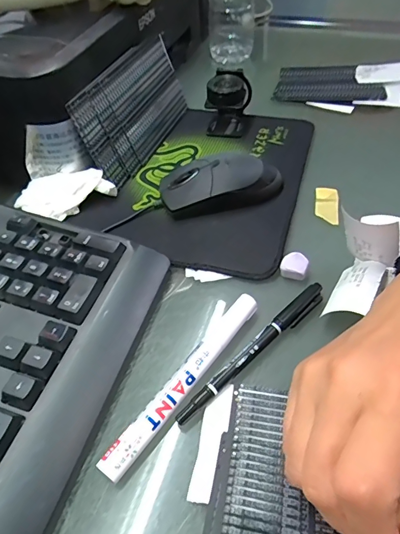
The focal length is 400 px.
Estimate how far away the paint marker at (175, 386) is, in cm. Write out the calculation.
Edge pixels: (251, 296), (105, 475)
Actual size across the line of sight ~ 14.6 cm
Size in pixels = sqrt((251 - 105)**2 + (475 - 296)**2) = 231 px
Depth = focal length * actual size / size in pixels = 400 * 14.6 / 231 = 25.3 cm
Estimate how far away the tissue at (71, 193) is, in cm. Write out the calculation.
Edge pixels: (15, 208), (113, 183)
Actual size across the line of sight ~ 9.4 cm
Size in pixels = sqrt((113 - 15)**2 + (208 - 183)**2) = 101 px
Depth = focal length * actual size / size in pixels = 400 * 9.4 / 101 = 37.2 cm
